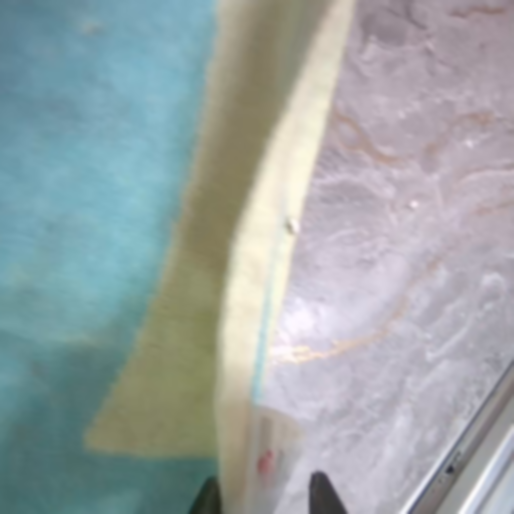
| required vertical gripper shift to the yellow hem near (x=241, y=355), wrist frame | Up 2.0 cm |
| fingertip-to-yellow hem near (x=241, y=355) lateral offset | Left 0.7 cm |
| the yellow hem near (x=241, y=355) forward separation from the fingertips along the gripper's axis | 3.4 cm |
